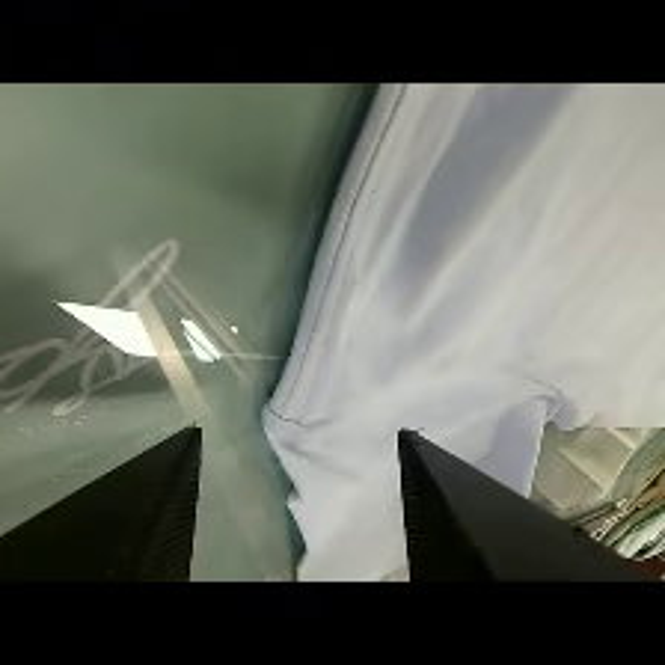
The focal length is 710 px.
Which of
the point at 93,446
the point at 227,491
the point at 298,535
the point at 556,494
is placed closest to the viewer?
the point at 93,446

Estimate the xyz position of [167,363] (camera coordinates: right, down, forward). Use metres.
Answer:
(-0.036, 0.005, 0.181)

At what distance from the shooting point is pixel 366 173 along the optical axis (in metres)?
0.183

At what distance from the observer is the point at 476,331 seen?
0.900ft

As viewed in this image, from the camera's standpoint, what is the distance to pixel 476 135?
20.3 cm

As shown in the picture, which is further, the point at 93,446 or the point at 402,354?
the point at 402,354

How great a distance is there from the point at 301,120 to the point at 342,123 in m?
0.013

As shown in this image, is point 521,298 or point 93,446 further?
point 521,298

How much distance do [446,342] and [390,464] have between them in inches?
2.88

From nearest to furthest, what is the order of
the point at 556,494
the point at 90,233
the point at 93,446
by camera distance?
1. the point at 90,233
2. the point at 93,446
3. the point at 556,494

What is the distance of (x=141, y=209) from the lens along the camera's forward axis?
147 millimetres

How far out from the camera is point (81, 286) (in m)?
0.149

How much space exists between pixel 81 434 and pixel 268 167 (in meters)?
0.080

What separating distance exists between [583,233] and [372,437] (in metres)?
0.118

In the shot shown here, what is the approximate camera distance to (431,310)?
0.246 meters

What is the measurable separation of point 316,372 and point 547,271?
120mm

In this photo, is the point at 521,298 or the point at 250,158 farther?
the point at 521,298

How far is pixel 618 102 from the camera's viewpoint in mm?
242

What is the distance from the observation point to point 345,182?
7.08 inches

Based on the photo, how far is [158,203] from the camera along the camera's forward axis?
5.85 inches

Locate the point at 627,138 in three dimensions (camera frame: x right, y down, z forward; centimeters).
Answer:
(11.6, -7.5, 26.0)

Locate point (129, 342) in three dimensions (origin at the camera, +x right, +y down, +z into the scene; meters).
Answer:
(-0.043, 0.000, 0.168)

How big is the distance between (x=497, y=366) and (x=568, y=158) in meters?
0.102
